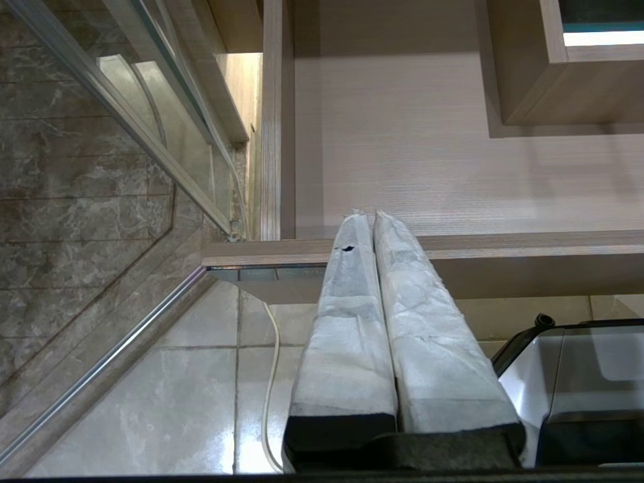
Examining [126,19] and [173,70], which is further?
[173,70]

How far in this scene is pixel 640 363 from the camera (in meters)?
0.426

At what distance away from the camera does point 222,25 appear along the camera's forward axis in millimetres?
517

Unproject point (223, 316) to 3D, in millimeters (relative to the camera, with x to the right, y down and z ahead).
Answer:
(-146, 112, 653)

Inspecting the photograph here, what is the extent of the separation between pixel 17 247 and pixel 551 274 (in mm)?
726

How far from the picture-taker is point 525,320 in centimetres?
60.6

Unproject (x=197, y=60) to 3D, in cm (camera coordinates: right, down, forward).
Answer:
(-13.9, -20.3, 49.5)

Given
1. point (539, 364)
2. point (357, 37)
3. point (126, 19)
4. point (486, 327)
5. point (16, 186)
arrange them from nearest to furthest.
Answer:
1. point (126, 19)
2. point (539, 364)
3. point (357, 37)
4. point (486, 327)
5. point (16, 186)

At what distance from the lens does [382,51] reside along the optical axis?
50.0 cm

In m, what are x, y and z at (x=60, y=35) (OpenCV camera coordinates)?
(-0.158, -0.125, 0.269)

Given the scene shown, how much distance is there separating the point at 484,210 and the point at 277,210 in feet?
0.775

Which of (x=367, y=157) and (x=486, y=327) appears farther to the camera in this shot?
(x=486, y=327)

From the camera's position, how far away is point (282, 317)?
651mm

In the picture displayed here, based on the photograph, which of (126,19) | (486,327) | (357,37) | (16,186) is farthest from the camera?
(16,186)

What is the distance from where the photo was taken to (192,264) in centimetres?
65.1

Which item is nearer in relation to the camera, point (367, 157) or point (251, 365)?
point (367, 157)

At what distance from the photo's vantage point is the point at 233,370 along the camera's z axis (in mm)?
633

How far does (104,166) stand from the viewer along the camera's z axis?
27.77 inches

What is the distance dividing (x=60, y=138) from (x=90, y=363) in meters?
0.367

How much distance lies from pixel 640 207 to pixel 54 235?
785 millimetres

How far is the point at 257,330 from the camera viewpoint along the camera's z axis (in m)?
0.647

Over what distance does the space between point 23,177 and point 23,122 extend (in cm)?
10.0

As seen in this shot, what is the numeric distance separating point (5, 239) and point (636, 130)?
2.843ft
